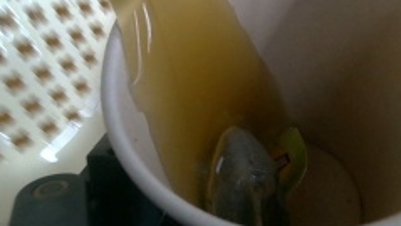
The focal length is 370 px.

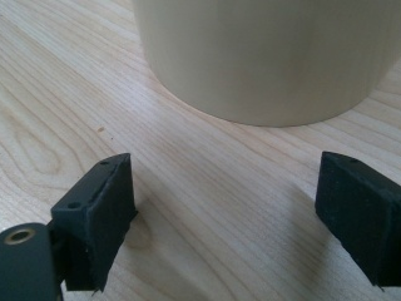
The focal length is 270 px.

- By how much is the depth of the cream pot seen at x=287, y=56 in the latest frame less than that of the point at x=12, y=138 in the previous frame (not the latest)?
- 49 mm
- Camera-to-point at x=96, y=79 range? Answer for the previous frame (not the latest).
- 165 mm
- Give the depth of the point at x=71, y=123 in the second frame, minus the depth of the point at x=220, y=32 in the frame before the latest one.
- 27 mm
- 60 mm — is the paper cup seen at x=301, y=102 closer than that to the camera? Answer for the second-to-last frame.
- no
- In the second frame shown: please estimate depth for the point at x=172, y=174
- 111 mm
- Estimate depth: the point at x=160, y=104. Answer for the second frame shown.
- 129 mm
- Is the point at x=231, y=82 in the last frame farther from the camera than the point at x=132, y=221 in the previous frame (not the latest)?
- yes
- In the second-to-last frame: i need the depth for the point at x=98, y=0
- 161 mm
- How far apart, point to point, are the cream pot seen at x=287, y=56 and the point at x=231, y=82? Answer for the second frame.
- 23 mm
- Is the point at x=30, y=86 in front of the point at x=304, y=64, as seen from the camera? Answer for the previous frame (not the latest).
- no
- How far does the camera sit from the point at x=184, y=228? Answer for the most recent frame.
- 100 mm
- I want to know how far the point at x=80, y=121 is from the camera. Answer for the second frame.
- 125 mm
